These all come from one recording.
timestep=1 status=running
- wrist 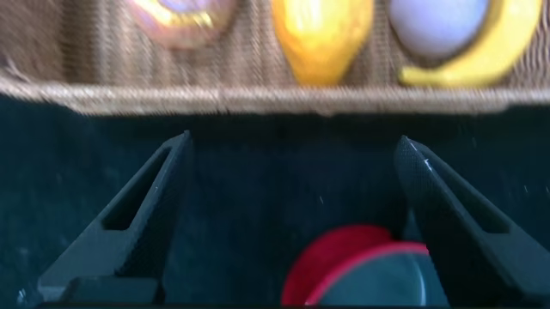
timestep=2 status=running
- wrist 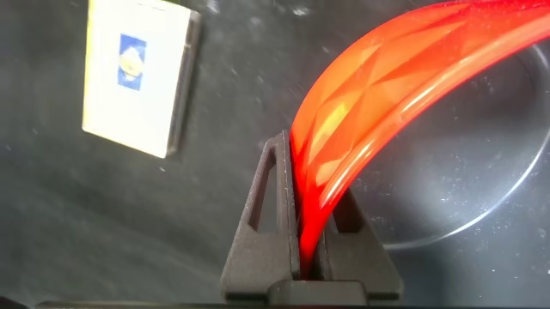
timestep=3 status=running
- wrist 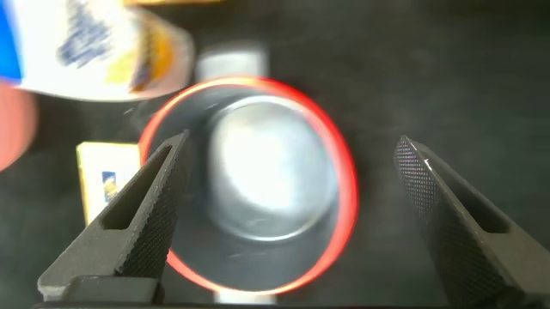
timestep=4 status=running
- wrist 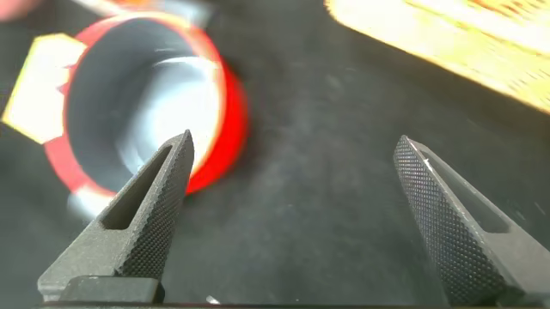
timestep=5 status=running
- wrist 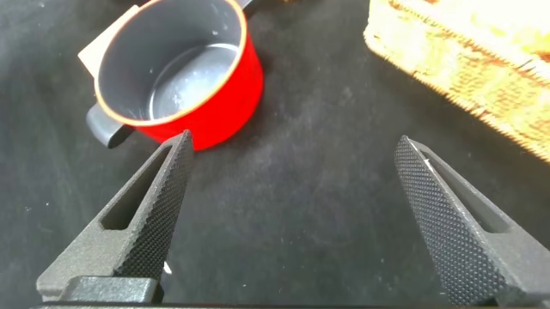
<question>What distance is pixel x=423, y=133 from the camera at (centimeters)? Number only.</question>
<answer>22.7</answer>
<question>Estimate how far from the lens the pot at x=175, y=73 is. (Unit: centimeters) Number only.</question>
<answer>32.0</answer>
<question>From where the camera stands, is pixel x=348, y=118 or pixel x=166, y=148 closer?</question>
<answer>pixel x=166, y=148</answer>
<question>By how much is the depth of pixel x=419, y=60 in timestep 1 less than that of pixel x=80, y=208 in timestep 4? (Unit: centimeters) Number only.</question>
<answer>5.0</answer>
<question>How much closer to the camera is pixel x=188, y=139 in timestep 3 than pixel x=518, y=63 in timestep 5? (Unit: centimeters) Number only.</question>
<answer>4.4</answer>
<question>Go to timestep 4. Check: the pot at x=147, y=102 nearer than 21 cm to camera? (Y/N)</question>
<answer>N</answer>
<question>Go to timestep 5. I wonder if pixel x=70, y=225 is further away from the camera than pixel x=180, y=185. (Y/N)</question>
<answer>Y</answer>
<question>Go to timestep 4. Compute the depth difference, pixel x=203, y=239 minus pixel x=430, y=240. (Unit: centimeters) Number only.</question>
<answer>15.6</answer>
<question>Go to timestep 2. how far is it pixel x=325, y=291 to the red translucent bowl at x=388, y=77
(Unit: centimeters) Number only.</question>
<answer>5.8</answer>
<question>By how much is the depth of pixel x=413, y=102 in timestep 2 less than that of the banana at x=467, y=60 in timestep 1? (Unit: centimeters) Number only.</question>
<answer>15.5</answer>
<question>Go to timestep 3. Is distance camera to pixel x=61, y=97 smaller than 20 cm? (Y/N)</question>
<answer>N</answer>
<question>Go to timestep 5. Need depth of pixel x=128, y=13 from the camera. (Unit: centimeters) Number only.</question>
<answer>35.6</answer>
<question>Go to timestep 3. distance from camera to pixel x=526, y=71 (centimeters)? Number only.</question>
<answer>18.7</answer>
